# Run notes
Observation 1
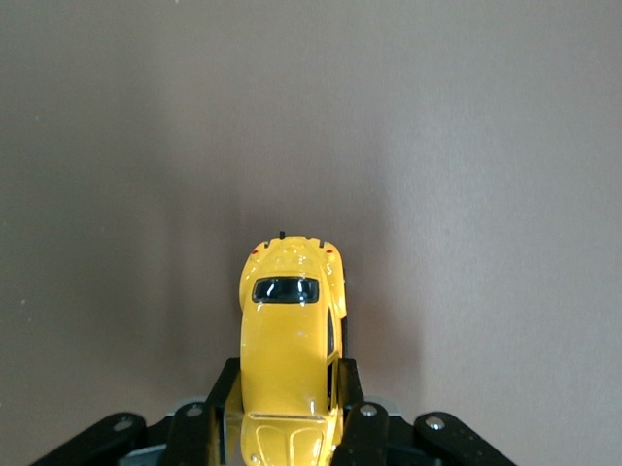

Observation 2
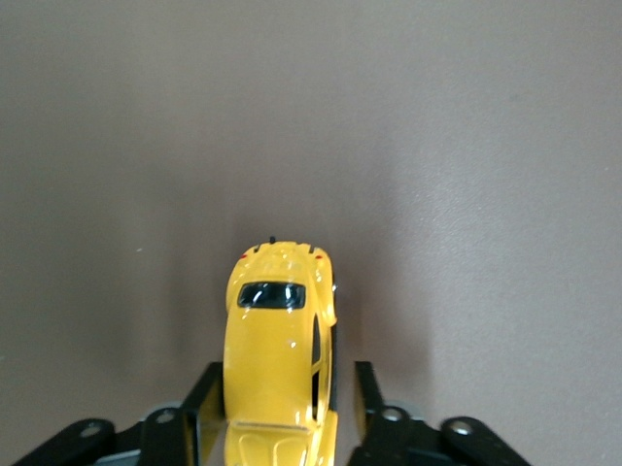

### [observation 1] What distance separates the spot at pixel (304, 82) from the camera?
From the lens, the spot at pixel (304, 82) is about 17.4 cm away.

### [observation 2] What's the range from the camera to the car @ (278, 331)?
The range from the camera to the car @ (278, 331) is 12.7 cm.

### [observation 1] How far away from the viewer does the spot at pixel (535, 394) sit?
The spot at pixel (535, 394) sits 16.5 cm from the camera.

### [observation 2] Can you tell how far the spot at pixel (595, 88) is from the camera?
The estimated depth of the spot at pixel (595, 88) from the camera is 15.9 cm.

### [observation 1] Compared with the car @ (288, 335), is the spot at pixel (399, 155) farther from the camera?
Yes

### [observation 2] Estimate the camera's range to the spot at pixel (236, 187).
The spot at pixel (236, 187) is at a depth of 17.7 cm.

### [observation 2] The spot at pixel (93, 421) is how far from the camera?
The spot at pixel (93, 421) sits 10.8 cm from the camera.

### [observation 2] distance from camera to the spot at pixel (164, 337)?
Relative to the camera, the spot at pixel (164, 337) sits at a depth of 18.1 cm.

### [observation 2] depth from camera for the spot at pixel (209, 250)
The depth of the spot at pixel (209, 250) is 17.8 cm.

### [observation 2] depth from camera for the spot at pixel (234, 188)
The picture puts the spot at pixel (234, 188) at a depth of 17.7 cm.

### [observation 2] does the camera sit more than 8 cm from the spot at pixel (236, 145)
Yes

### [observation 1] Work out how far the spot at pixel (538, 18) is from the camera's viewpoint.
The spot at pixel (538, 18) sits 16.2 cm from the camera.

